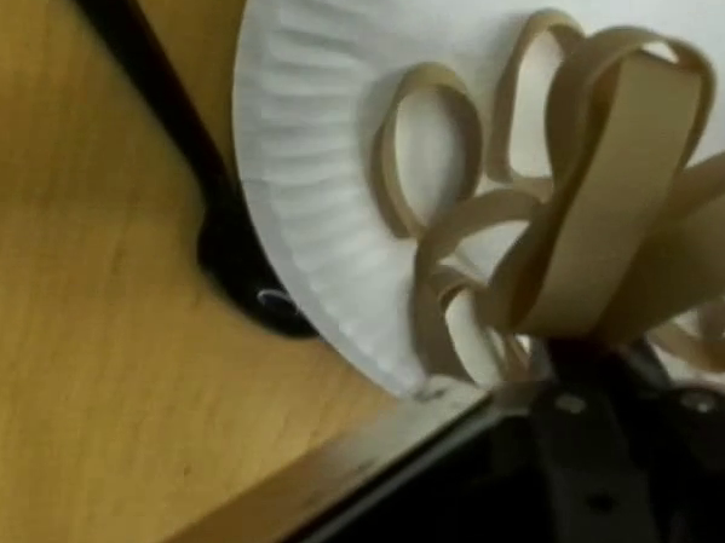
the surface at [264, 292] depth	27.0 cm
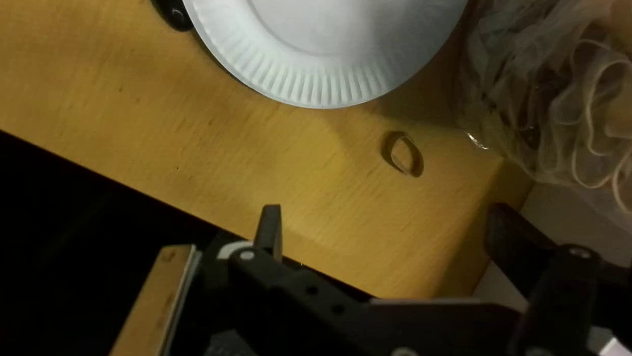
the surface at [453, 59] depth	33.9 cm
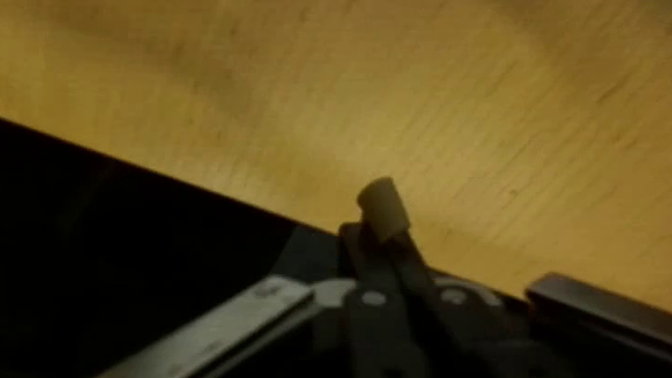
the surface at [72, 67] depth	33.4 cm
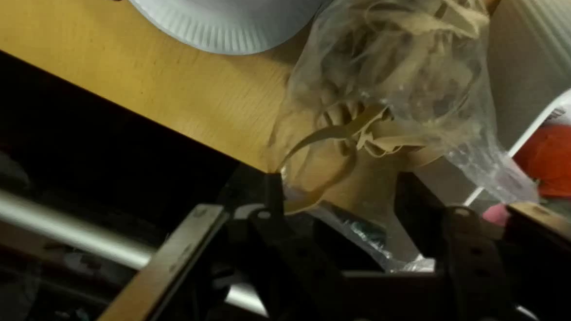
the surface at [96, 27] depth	42.1 cm
